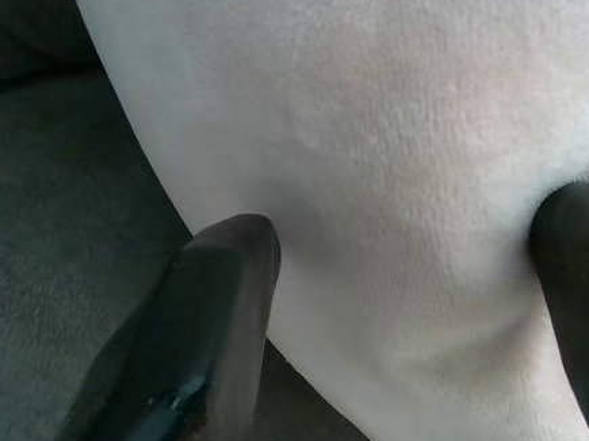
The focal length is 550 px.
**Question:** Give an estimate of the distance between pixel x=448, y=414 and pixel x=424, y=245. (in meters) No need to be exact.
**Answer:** 0.05 meters

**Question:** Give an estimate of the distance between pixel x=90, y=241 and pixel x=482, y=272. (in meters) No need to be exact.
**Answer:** 0.28 meters

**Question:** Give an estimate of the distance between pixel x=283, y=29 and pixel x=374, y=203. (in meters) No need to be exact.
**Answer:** 0.03 meters

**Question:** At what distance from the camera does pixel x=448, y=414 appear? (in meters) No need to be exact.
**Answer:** 0.11 meters

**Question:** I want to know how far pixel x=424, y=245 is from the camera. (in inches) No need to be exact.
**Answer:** 3 inches

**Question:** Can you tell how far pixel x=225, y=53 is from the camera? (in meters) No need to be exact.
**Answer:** 0.08 meters

